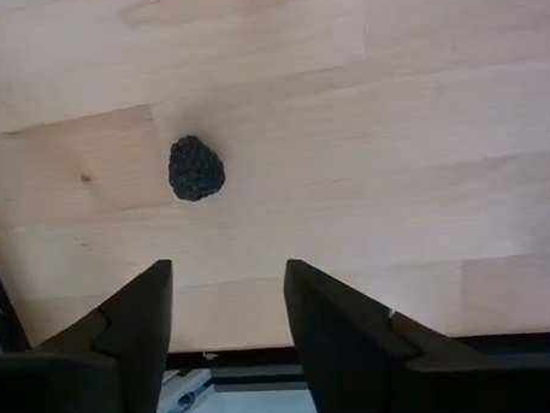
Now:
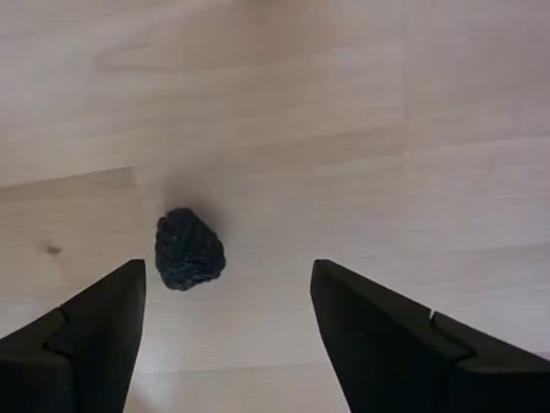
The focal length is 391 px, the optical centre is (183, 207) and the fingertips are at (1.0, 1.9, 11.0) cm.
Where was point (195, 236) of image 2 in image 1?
[200, 155]
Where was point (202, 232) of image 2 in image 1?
[206, 153]
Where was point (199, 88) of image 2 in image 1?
[202, 36]
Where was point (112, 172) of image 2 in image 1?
[132, 109]
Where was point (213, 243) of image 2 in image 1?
[215, 162]
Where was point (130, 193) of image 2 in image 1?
[147, 126]
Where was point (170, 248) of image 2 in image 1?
[180, 165]
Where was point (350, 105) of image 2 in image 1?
[325, 45]
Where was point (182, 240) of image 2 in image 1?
[189, 158]
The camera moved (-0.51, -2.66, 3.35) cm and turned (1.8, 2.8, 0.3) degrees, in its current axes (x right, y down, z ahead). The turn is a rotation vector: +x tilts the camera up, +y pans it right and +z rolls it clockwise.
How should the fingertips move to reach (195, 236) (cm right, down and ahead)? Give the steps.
Same point in image 1: (200, 155)
Lens distortion: small
With the camera's turn undone = (200, 155) rotated by (-1.8, -2.8, -0.3) degrees = (181, 167)
Parallax in y = 167 - 236 = -69 px
Pixels from centre = 167 - 207 = -40 px
Depth = (focal length * move down - pixels from centre * move ahead) / parallax = (391 * (-2.66) - (-40) * 3.35) / (-69) = (-1040.06 - (-134)) / (-69) = -906.06 / (-69) = 13.1 cm
Right of the camera = (x - centre x) * depth / focal length = (195 - 183) * 13.1 / 391 = 0.4 cm
Down from the camera = (y - centre y) * depth / focal length = (236 - 207) * 13.1 / 391 = 1.0 cm
From the fingertips = (right, down, depth) - fingertips = (0.4, 1.0, 13.1) - (1.0, 1.9, 11.0) = (-0.6, -0.9, 2.1) cm
Is that point where the fingertips would close? no
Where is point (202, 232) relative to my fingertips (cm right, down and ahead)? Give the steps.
Same point in image 1: (206, 153)
Lens distortion: small
With the camera's turn undone = (206, 153) rotated by (-1.8, -2.8, -0.3) degrees = (187, 165)
Parallax in y = 165 - 232 = -67 px
Pixels from centre = 165 - 207 = -42 px
Depth = (focal length * move down - pixels from centre * move ahead) / parallax = (391 * (-2.66) - (-42) * 3.35) / (-67) = (-1040.06 - (-140.7)) / (-67) = -899.36 / (-67) = 13.4 cm
Right of the camera = (x - centre x) * depth / focal length = (202 - 183) * 13.4 / 391 = 0.7 cm
Down from the camera = (y - centre y) * depth / focal length = (232 - 207) * 13.4 / 391 = 0.9 cm
From the fingertips = (right, down, depth) - fingertips = (0.7, 0.9, 13.4) - (1.0, 1.9, 11.0) = (-0.3, -1.0, 2.4) cm
Is that point where the fingertips would close? no
